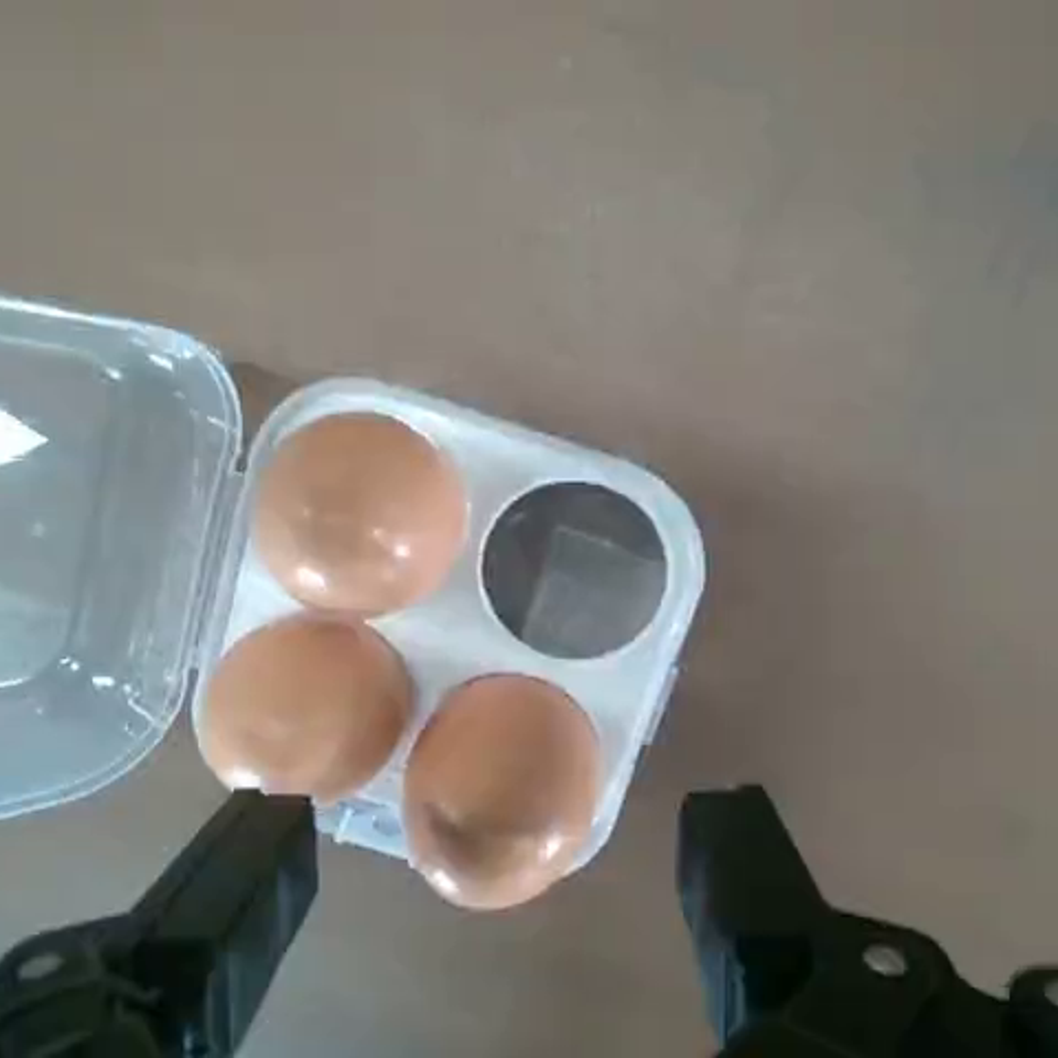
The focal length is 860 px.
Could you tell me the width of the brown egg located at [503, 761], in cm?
approx. 4.2 centimetres

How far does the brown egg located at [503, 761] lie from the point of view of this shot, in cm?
approx. 18.0 centimetres

